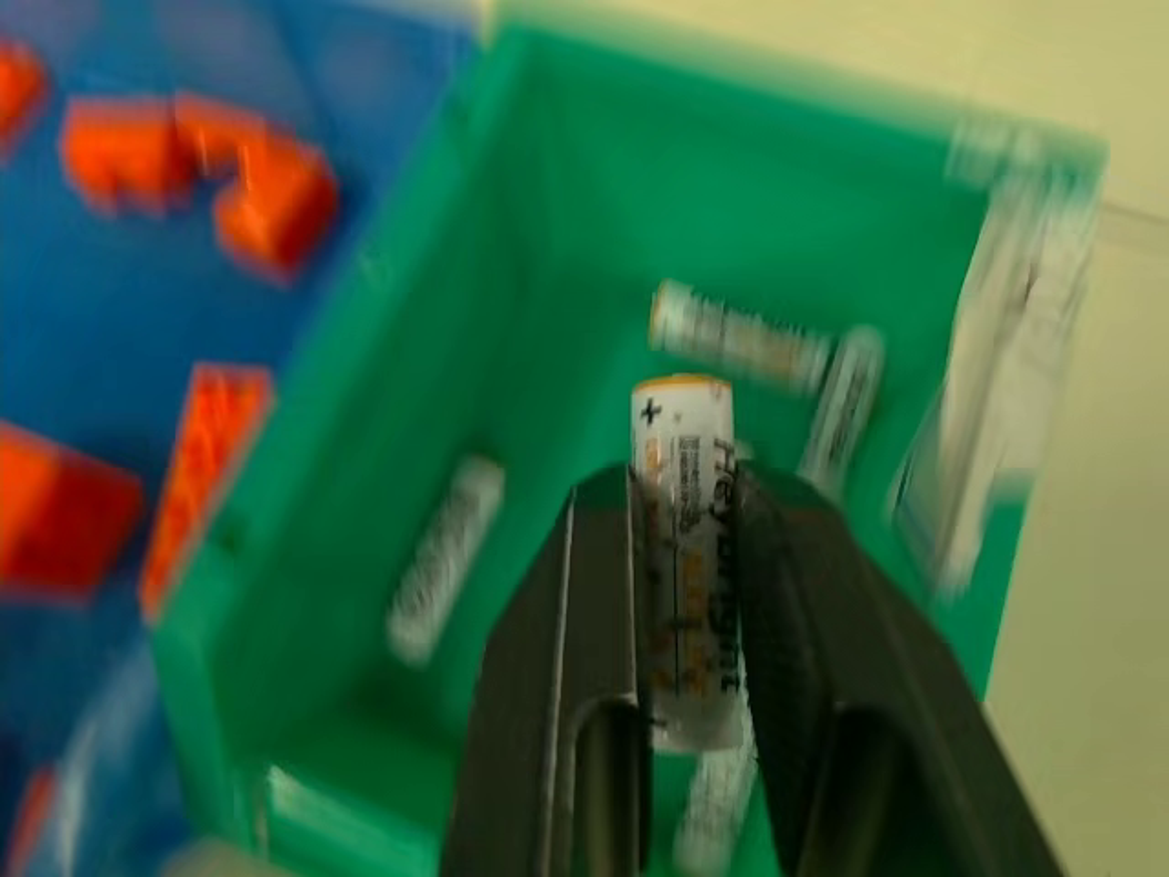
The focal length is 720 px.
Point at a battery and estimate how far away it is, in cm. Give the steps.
Position in the image: (684, 412)
Endpoints: (679, 375), (700, 751)
Apparent span = sqrt((700 - 679)^2 + (751 - 375)^2) = 377 px
True span: about 4.6 cm
Distance from the camera = focal length * true span / apparent span = 720 * 4.6 / 377 = 8.8 cm
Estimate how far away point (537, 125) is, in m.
0.178
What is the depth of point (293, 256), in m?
0.218
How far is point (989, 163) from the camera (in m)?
0.144
